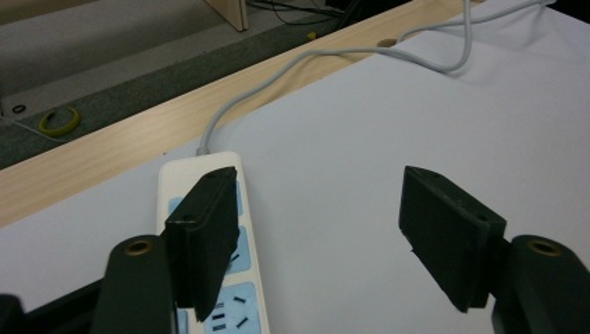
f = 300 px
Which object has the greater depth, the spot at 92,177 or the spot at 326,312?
spot at 92,177

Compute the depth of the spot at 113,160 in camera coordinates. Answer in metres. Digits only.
0.328

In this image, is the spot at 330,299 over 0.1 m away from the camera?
Yes

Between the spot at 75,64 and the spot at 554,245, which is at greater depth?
spot at 75,64

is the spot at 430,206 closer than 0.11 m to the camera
Yes

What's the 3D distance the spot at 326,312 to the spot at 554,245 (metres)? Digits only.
0.182

